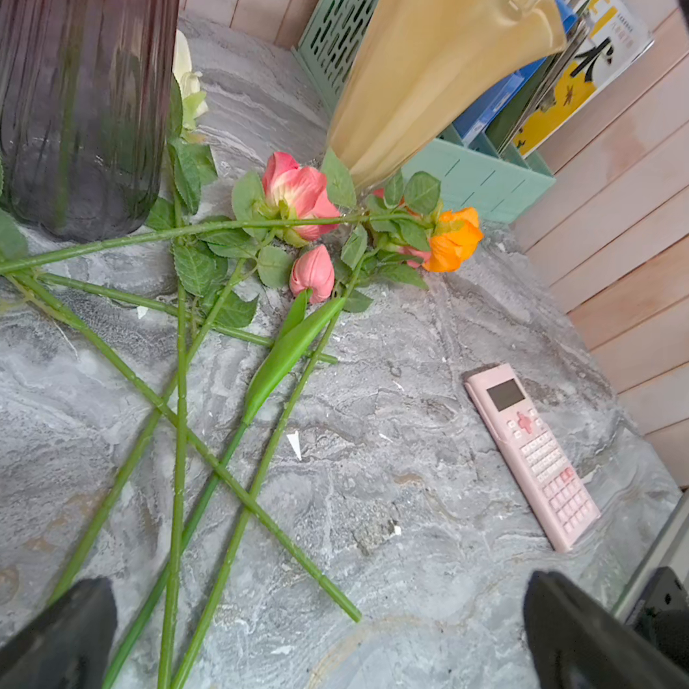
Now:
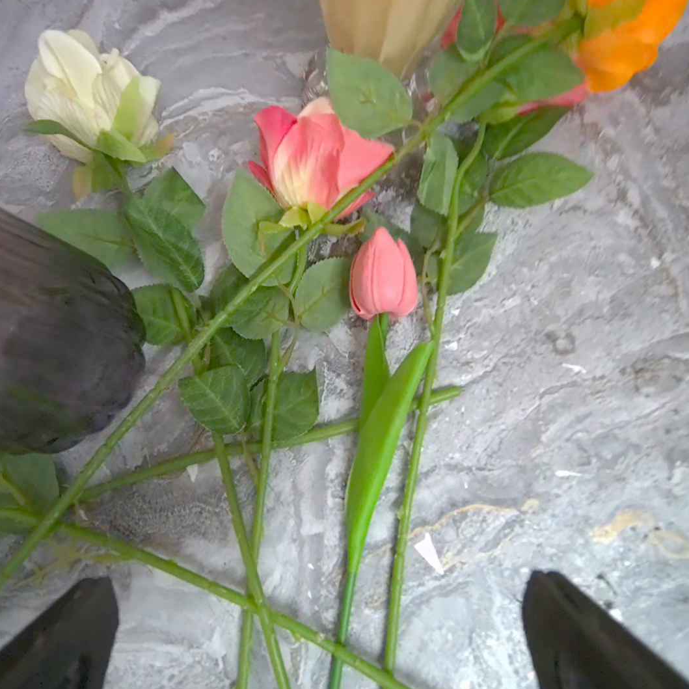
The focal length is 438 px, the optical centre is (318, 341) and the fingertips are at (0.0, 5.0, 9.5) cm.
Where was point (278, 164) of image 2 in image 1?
[277, 181]
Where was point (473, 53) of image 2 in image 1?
[388, 204]
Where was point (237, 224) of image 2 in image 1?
[242, 193]
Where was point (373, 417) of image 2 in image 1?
[287, 337]
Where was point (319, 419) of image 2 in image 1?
[246, 329]
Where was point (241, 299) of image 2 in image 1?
[233, 226]
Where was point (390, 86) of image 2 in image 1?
[349, 186]
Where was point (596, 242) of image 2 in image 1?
[419, 334]
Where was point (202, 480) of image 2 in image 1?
[146, 321]
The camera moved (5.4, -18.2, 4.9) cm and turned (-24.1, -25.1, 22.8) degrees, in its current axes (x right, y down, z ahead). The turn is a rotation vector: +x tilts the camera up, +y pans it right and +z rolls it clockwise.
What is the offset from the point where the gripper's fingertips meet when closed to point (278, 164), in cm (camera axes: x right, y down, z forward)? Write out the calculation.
Same point in image 1: (277, 181)
Lens distortion: small
Without the rotation = (277, 181) rotated by (24.1, 25.1, -22.8) degrees = (363, -91)
Parallax in y = -91 - 164 = -255 px
Pixels from centre = -91 - 341 = -432 px
Depth = (focal length × move down - pixels from centre × move ahead) / parallax = (438 × (-18.2) - (-432) × 4.9) / (-255) = (-7971.6 - (-2116.8)) / (-255) = -5854.8 / (-255) = 23.0 cm
Right of the camera ≈ -2.1 cm
Down from the camera ≈ -8.7 cm
From the fingertips = (right, down, depth) - fingertips = (-2.1, -8.7, 23.0) - (0.0, 5.0, 9.5) = (-2.1, -13.7, 13.5) cm
Is that point where the fingertips would close? no
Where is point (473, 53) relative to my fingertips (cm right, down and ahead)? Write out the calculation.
Same point in image 1: (388, 204)
Lens distortion: small
Without the rotation = (388, 204) rotated by (24.1, 25.1, -22.8) degrees = (528, -179)
Parallax in y = -179 - 53 = -232 px
Pixels from centre = -179 - 341 = -520 px
Depth = (focal length × move down - pixels from centre × move ahead) / parallax = (438 × (-18.2) - (-520) × 4.9) / (-232) = (-7971.6 - (-2548)) / (-232) = -5423.6 / (-232) = 23.4 cm
Right of the camera ≈ 8.3 cm
Down from the camera ≈ -14.5 cm
From the fingertips = (right, down, depth) - fingertips = (8.3, -14.5, 23.4) - (0.0, 5.0, 9.5) = (8.3, -19.5, 13.9) cm
Is that point where the fingertips would close? no
